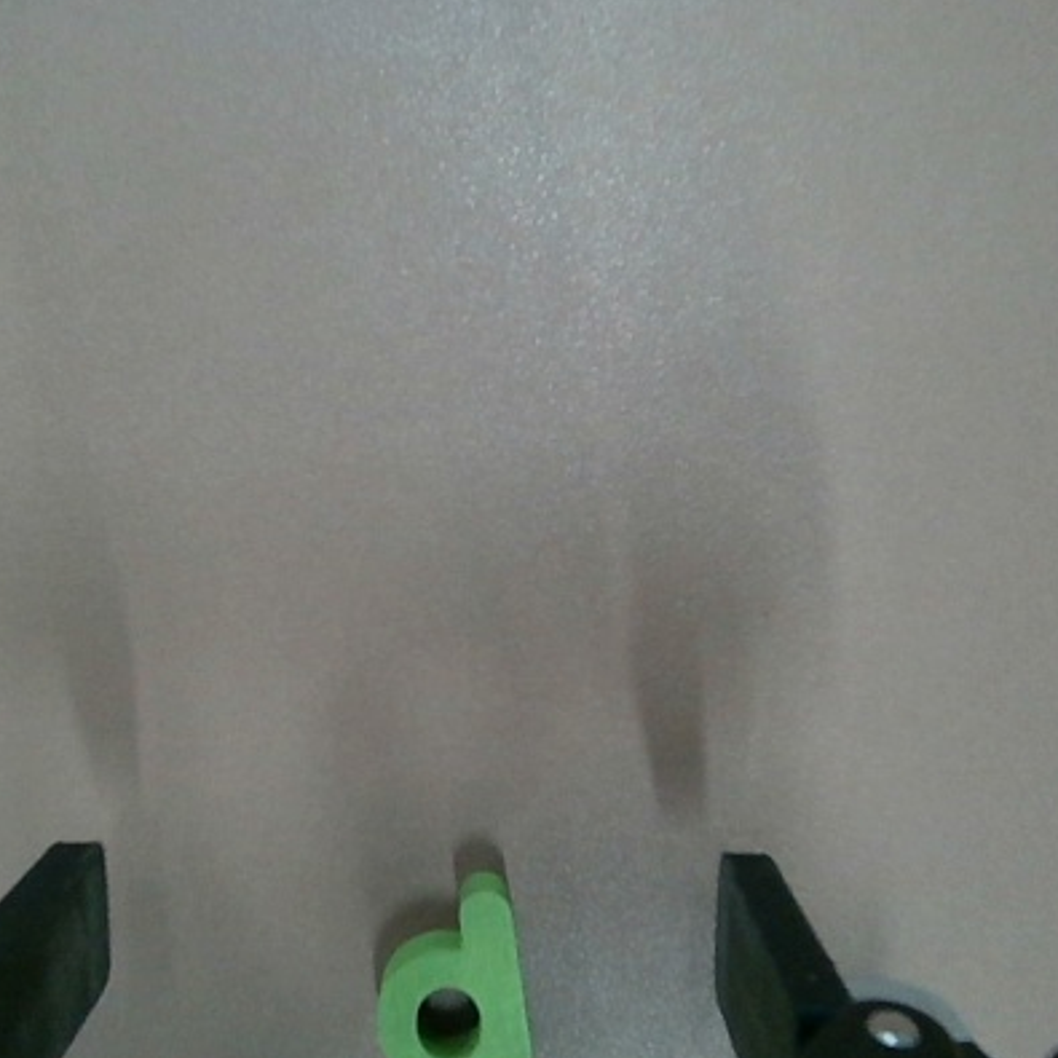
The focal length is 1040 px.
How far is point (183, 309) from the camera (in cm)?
17.1
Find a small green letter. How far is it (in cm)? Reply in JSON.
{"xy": [451, 1045], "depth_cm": 17.1}
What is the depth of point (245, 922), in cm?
17.4
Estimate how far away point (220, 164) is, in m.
0.170
